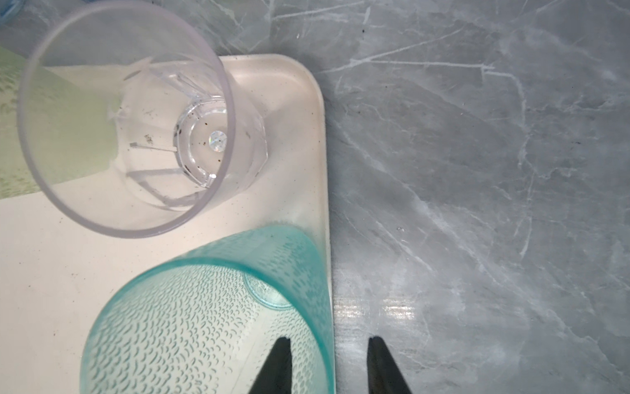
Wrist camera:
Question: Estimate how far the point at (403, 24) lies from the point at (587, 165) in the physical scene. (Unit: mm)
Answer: approximately 160 mm

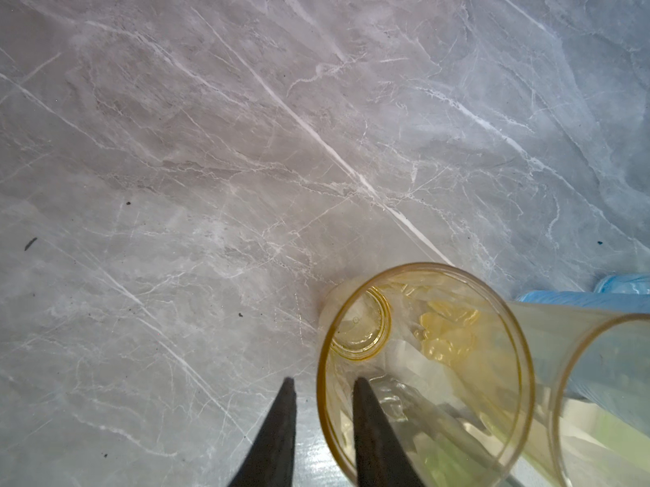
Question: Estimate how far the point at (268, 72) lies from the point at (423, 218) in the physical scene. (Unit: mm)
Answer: approximately 188 mm

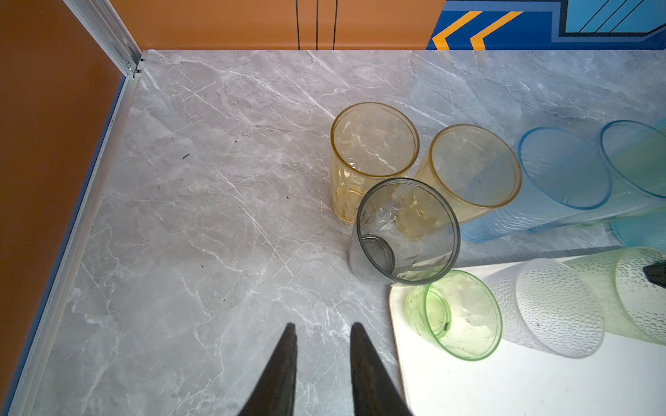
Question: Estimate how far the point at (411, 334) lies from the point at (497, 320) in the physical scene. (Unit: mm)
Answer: approximately 96 mm

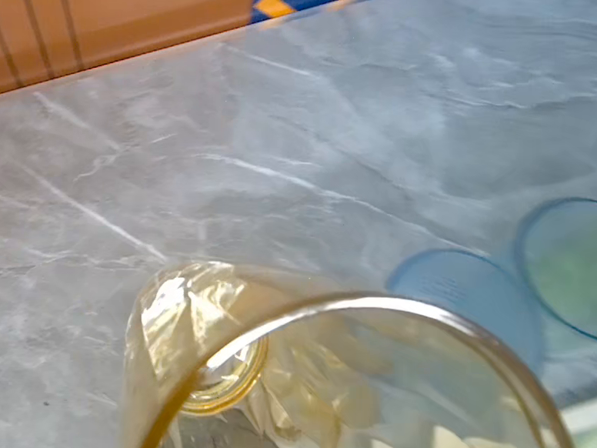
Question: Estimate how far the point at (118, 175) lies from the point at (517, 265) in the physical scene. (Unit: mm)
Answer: approximately 324 mm

